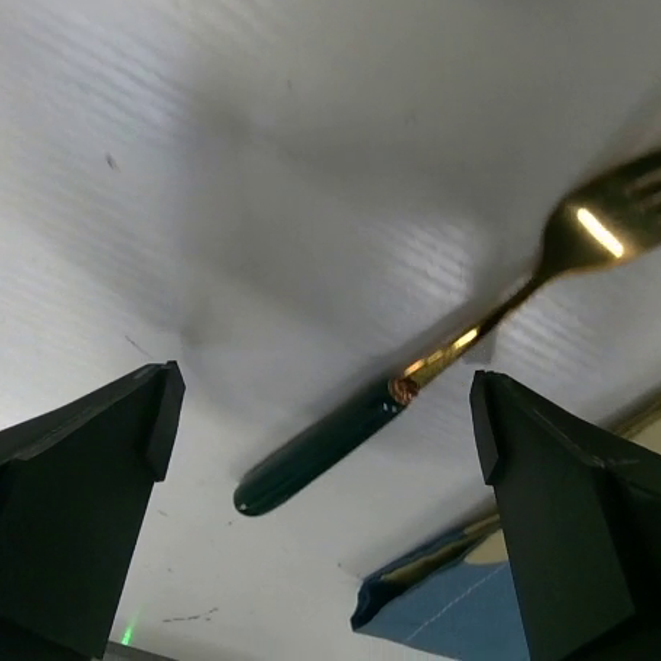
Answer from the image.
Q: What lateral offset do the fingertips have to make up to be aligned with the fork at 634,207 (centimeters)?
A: I'd say 6.7 centimeters right.
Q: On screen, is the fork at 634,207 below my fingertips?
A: No.
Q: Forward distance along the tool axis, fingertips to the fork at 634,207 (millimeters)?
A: Around 12 millimeters forward.
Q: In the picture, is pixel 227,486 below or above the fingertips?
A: Pixel 227,486 appears below the fingertips in the picture.
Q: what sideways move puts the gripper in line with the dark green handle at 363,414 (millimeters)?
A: 11 millimeters right to line up with the dark green handle at 363,414.
